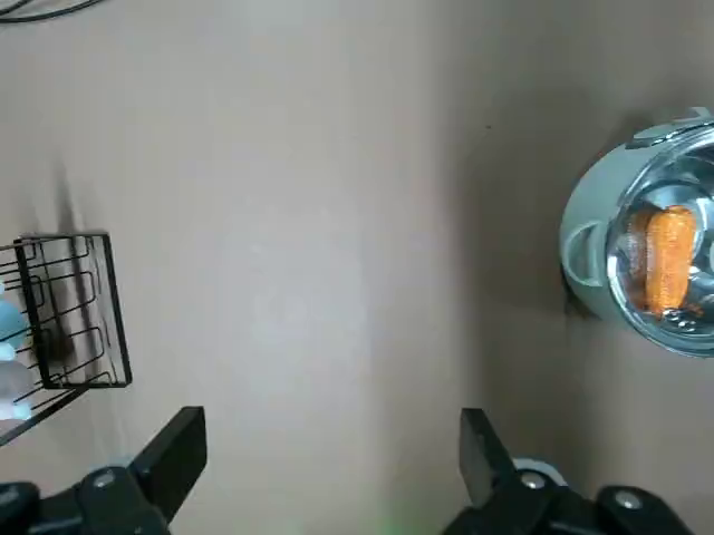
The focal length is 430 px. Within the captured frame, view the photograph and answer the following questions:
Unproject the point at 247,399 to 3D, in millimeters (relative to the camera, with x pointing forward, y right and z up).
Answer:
(643, -166, -188)

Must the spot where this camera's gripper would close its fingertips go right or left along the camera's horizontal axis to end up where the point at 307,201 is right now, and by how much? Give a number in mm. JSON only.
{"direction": "left", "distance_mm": 62}

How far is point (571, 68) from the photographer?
0.54 metres

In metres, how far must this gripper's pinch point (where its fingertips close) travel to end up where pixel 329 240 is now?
0.45

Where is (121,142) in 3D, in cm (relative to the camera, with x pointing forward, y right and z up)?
(58.6, -32.5, 18.0)

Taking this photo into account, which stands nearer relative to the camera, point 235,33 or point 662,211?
point 662,211

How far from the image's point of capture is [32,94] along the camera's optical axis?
1.906ft

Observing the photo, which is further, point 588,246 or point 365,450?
point 365,450

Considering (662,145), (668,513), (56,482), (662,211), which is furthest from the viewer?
(56,482)

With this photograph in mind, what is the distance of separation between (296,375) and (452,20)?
1.705ft

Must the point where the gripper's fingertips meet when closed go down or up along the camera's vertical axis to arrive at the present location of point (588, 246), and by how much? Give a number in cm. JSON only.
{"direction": "up", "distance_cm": 8.0}

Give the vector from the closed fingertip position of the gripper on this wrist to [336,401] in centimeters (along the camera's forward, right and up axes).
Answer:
(48.1, -2.5, -13.8)

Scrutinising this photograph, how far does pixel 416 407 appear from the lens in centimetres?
63.2

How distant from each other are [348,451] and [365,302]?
9.19 inches

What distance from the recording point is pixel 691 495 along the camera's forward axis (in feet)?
2.08

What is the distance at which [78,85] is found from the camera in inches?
22.68

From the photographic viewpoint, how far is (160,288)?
24.42 inches

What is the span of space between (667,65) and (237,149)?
559mm

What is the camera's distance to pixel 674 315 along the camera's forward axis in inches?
19.97

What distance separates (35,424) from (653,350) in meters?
0.86

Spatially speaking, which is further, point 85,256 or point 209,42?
point 85,256

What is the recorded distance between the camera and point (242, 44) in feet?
1.83

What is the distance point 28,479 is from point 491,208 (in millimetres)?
827

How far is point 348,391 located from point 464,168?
35.3 cm

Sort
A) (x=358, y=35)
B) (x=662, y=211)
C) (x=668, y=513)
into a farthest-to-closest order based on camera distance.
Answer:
(x=358, y=35) → (x=662, y=211) → (x=668, y=513)

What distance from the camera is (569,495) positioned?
0.10 m

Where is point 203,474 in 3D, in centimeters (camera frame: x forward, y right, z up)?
(67.0, -24.2, -31.3)
